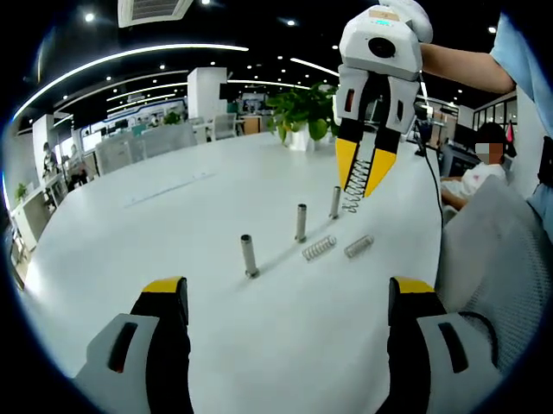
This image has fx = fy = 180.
[request] What's the camera's distance to pixel [315, 65]? [m] A rough figure will do.
[reply] 4.44 m
[request] What's the camera's distance to pixel [321, 263]? [m] A rough figure will do.
[reply] 0.22 m
[request] What's the camera's distance to pixel [296, 274]? [m] A rough figure will do.
[reply] 0.21 m
[request] What's the camera's distance to pixel [422, 271]? [m] A rough figure will do.
[reply] 0.19 m
[request] What's the camera's distance to pixel [323, 319]? [m] A rough figure will do.
[reply] 0.15 m
[request] What's the camera's distance to pixel [230, 247]? [m] A rough figure will do.
[reply] 0.25 m
[request] How long would a straight line from pixel [296, 274] to pixel [323, 319] be? [m] A rough figure will do.
[reply] 0.07 m
